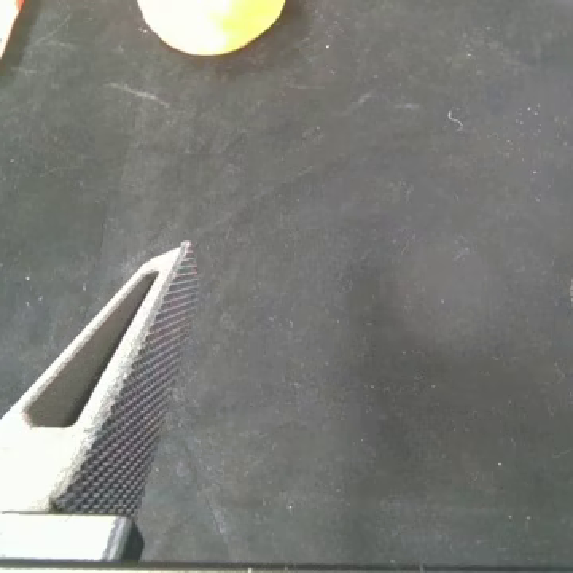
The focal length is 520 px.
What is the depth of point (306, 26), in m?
0.265
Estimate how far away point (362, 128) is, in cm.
24.2
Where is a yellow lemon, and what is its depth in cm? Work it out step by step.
Pixel: (202, 26)
Endpoints: (150, 27), (268, 27)
Size in the image = 268 - 150 = 118 px
Physical size ≈ 5.7 cm
Distance = focal length × physical size / size in the image = 520 × 5.7 / 118 = 25.1 cm
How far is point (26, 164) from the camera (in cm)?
23.0
